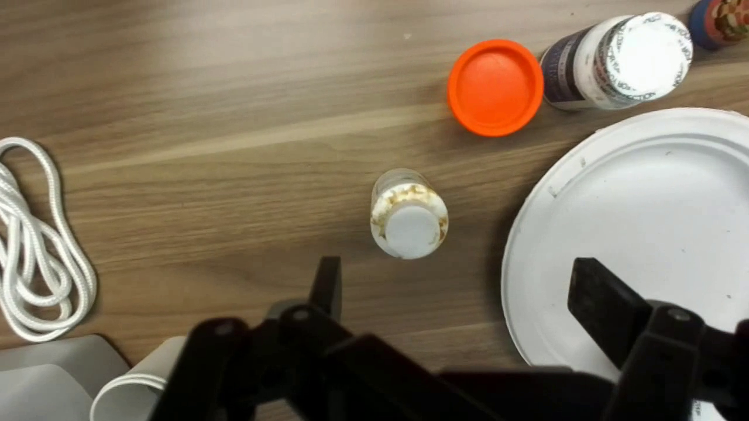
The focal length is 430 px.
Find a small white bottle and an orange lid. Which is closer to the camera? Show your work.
Small white bottle: pixel (409, 209), depth ≈ 20.3 cm
Orange lid: pixel (495, 83), depth ≈ 23.1 cm
Depths: 20.3 < 23.1
Answer: small white bottle
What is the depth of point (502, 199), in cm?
29.8
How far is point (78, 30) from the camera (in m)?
0.28
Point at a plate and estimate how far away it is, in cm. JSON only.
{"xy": [638, 202], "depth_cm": 29.6}
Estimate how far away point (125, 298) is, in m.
0.32
